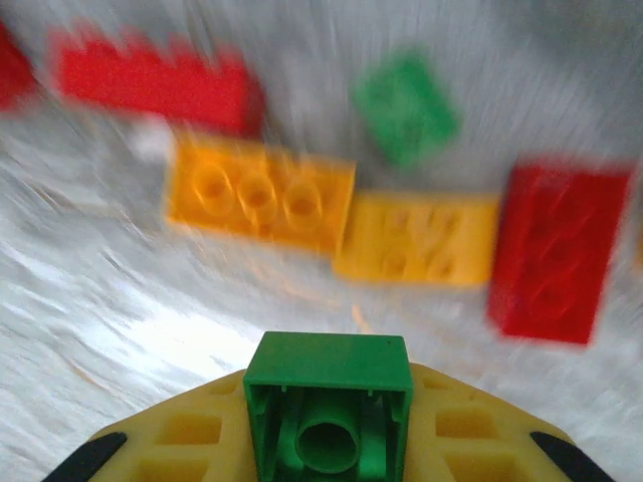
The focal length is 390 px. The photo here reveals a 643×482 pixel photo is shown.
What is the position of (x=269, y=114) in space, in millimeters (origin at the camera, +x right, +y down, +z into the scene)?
(-21, -49, 153)

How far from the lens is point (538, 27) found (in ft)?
0.459

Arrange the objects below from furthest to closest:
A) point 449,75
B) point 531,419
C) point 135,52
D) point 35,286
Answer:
1. point 35,286
2. point 449,75
3. point 135,52
4. point 531,419

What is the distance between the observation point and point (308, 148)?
0.154 m

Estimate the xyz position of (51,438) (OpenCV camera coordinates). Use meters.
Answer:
(-0.131, 0.095, 0.187)

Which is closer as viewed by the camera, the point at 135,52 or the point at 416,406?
the point at 416,406

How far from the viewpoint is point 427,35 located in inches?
5.64

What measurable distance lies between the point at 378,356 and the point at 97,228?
142 mm

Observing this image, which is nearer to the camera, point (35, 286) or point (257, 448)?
point (257, 448)

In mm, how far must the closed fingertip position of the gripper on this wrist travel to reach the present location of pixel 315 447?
15

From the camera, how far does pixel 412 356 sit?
166 mm

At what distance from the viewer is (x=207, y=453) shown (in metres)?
0.059

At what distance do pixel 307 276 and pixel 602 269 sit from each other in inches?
4.16

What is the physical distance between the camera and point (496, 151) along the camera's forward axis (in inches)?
5.85

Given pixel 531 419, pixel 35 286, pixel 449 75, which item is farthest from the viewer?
pixel 35 286

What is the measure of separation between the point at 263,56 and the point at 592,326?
154 millimetres

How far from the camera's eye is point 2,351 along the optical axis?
18.1cm

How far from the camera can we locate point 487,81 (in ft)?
0.474

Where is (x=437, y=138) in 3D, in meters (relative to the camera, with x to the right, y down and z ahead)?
(0.036, -0.032, 0.122)

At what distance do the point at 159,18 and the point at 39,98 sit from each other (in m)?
0.060

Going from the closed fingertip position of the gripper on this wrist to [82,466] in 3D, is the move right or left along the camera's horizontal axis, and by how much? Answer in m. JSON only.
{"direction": "left", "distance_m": 0.035}

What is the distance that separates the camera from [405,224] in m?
0.137

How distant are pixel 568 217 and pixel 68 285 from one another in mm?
201

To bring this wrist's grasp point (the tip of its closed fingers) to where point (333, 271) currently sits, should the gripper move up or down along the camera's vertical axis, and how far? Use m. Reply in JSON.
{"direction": "up", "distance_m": 0.023}

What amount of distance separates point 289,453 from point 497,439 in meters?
0.043

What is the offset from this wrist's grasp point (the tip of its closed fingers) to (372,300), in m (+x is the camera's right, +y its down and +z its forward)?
(0.019, -0.011, 0.069)

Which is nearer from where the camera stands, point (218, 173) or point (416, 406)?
point (416, 406)
